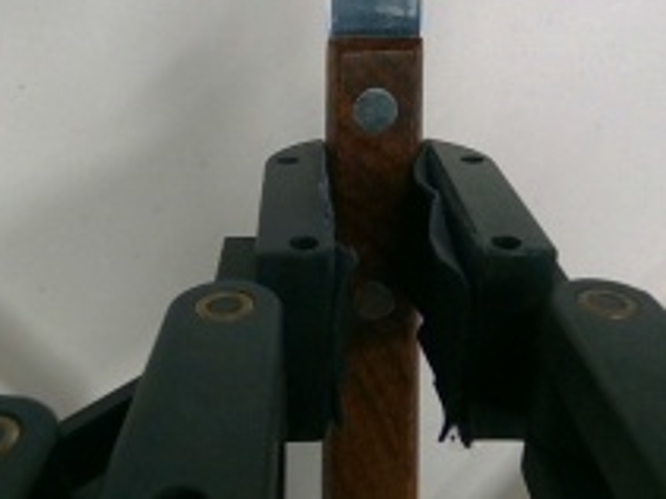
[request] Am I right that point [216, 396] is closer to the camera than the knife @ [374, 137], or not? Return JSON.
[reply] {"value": true}
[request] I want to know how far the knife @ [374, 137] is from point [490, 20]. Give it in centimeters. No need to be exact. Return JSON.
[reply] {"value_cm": 6}
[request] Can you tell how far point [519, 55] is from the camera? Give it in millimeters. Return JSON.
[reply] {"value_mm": 142}
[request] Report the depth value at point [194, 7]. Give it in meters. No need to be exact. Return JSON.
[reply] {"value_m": 0.12}
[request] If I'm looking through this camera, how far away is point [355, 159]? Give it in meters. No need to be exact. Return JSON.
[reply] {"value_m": 0.10}
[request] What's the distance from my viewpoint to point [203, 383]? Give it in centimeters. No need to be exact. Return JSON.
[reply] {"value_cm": 6}
